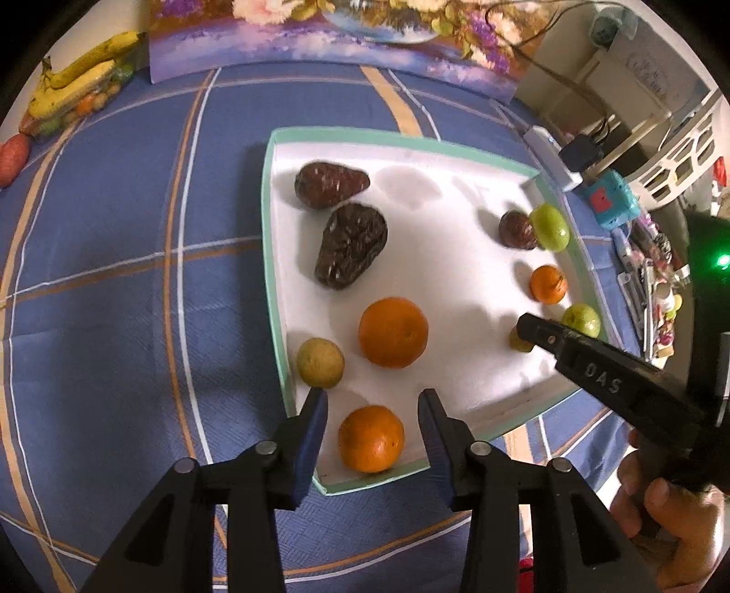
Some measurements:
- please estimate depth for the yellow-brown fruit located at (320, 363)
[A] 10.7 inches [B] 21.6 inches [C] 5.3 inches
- C
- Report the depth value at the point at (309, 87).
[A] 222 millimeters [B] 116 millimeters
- A
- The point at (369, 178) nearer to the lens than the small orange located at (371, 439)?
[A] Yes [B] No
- B
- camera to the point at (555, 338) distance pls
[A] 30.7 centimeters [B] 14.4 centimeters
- B
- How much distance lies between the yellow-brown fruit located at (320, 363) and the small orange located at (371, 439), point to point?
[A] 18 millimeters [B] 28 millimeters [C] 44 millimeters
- C
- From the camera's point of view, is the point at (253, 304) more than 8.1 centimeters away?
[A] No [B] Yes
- B
